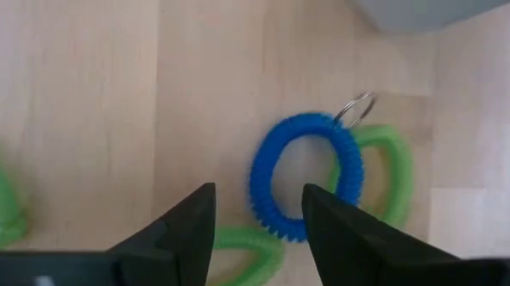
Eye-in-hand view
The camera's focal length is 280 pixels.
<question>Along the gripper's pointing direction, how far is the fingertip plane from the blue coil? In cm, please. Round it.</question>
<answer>3 cm</answer>
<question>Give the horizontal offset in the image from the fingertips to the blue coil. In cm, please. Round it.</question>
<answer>2 cm right</answer>
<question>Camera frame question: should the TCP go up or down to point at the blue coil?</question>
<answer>up</answer>
